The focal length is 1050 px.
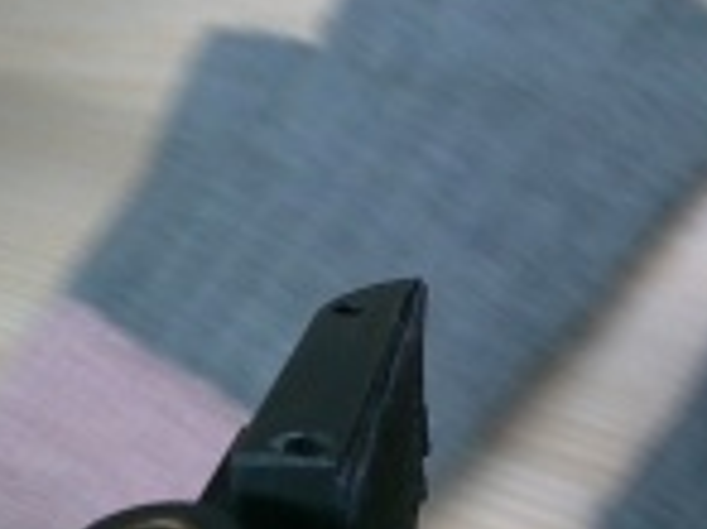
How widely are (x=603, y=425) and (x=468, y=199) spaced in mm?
44

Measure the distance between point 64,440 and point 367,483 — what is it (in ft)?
0.416

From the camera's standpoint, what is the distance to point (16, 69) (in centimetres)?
26.5

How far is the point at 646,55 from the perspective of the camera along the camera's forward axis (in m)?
0.171

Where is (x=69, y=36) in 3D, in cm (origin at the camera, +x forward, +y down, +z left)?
(26.0, -5.3, 6.5)

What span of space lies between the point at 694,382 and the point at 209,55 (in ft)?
0.412

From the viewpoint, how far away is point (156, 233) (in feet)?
0.677

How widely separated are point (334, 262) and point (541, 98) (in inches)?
1.79

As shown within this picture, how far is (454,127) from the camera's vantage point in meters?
0.184

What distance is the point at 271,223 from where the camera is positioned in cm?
19.4

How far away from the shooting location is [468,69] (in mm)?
187

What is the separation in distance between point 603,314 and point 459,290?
0.024 metres

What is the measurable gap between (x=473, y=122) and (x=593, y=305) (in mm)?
39

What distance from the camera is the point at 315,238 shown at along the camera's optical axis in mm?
188

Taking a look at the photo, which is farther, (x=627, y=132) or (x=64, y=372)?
(x=64, y=372)

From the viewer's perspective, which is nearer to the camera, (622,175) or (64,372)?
(622,175)

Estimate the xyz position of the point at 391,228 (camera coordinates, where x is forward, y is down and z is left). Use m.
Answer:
(0.181, -0.006, -0.007)

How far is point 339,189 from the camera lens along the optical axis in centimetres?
19.0

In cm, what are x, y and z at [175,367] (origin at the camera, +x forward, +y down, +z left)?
(18.8, 1.8, 3.0)

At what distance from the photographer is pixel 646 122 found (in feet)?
0.547
